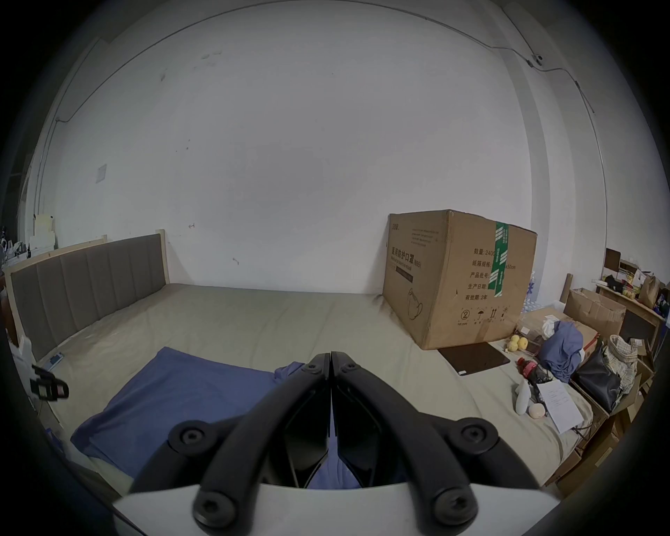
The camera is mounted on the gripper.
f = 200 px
(1) I'd like the distance from the camera to the surface at (331, 243). (Unit: mm) Format: JSON
Solution: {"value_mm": 1146}
(2) What's the depth of the surface at (487, 211) in this frame? (Unit: mm) Format: JSON
Solution: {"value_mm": 1145}
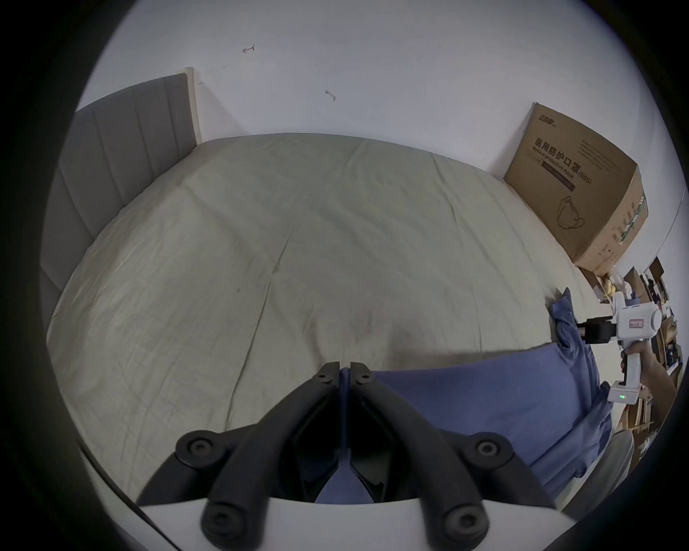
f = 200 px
(3) I'd like the distance from the camera to the surface at (283, 265). (Unit: mm) Format: JSON
Solution: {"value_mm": 252}
(4) What's the depth of the surface at (322, 251) in this frame? (Unit: mm) Format: JSON
Solution: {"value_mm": 274}
